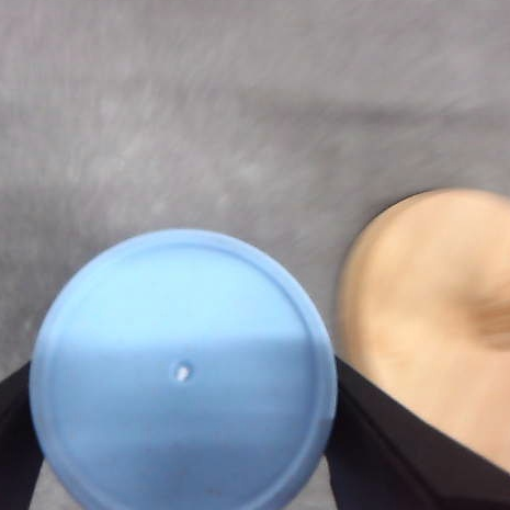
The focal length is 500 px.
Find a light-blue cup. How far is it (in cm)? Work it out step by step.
Pixel: (184, 381)
Opposite edges: (31, 370), (335, 370)
Span in pixels = 335 - 31 = 304 px
Actual span ~ 5.5 cm
Depth = focal length * actual span / span in pixels = 500 * 5.5 / 304 = 9.0 cm
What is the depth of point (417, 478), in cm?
7.6
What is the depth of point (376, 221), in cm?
26.8
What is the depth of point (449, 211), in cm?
26.7
